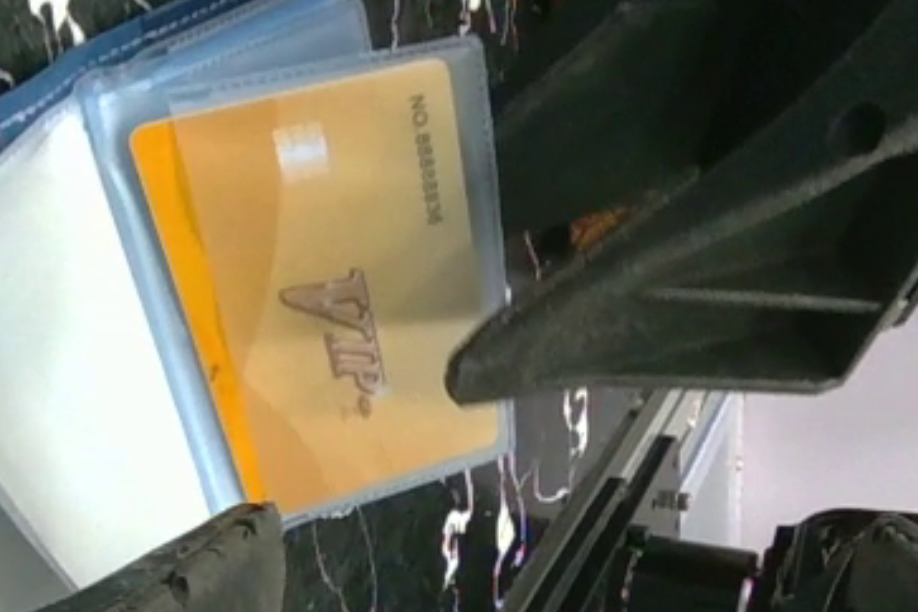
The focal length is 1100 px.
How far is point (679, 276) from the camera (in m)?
0.191
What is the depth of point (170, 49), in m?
0.181
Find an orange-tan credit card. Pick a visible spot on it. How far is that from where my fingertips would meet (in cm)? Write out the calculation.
Where the fingertips would meet: pixel (564, 533), depth ≈ 14.9 cm
Orange-tan credit card: pixel (299, 183), depth ≈ 18.7 cm
Ahead = object depth - fingertip depth = 18.7 - 14.9 = 3.8 cm
Right of the fingertips ≈ -4.6 cm
Down from the fingertips ≈ -5.5 cm
Total distance = √(ahead² + right² + down²) = √(3.8² + (-4.6)² + (-5.5)²) = 8.1 cm
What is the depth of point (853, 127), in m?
0.173
